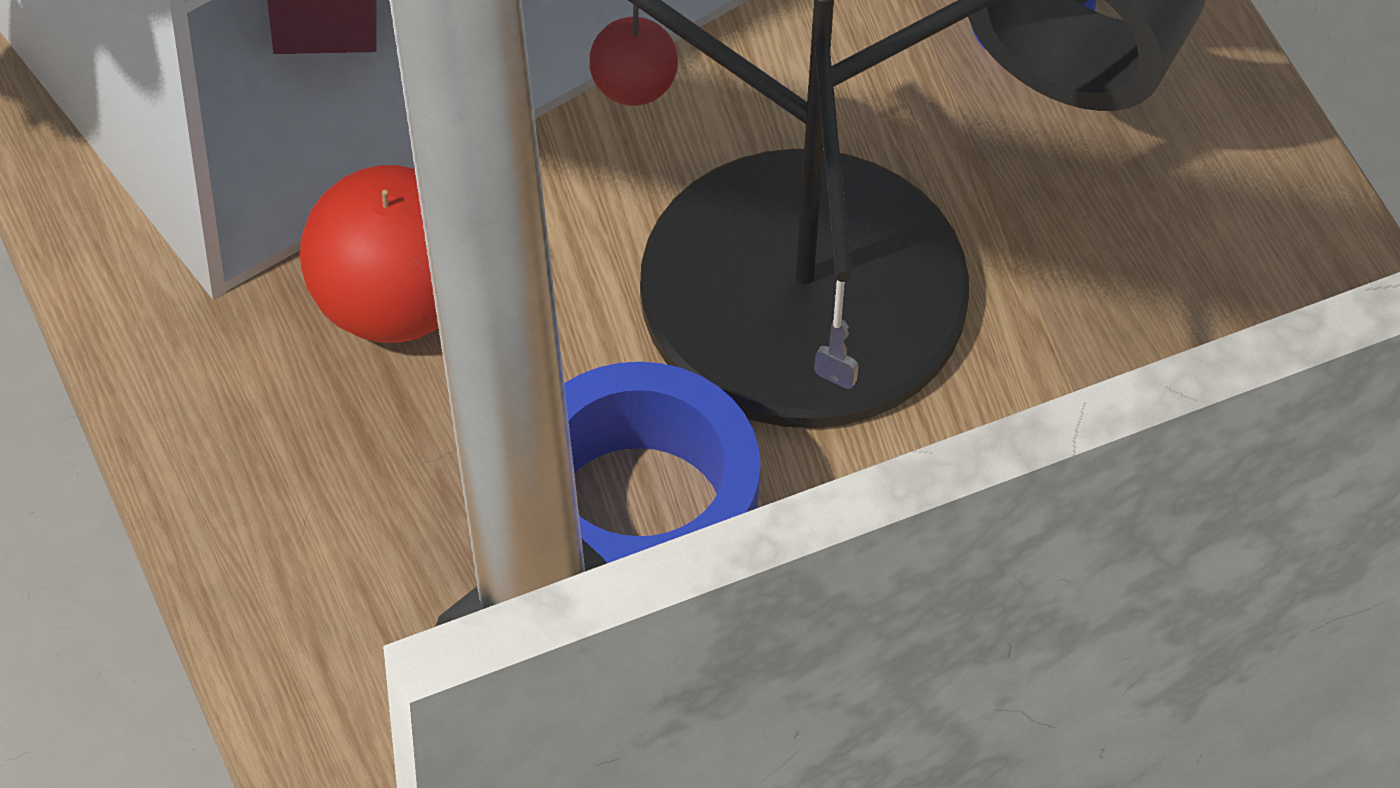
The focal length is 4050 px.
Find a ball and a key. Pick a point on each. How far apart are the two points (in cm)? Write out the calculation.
Ball: at (633, 61), depth ≈ 178.8 cm
Key: at (836, 359), depth ≈ 170.8 cm
Gap across the image ≈ 15.8 cm
Depth gap = 178.8 - 170.8 = 8.0 cm
Straight-line distance = sqrt(gap across the image^2 + depth gap^2) = sqrt(15.8^2 + 8.0^2) = 17.7 cm
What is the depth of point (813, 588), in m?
1.183
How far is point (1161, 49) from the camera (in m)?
1.821
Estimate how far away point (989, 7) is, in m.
1.860
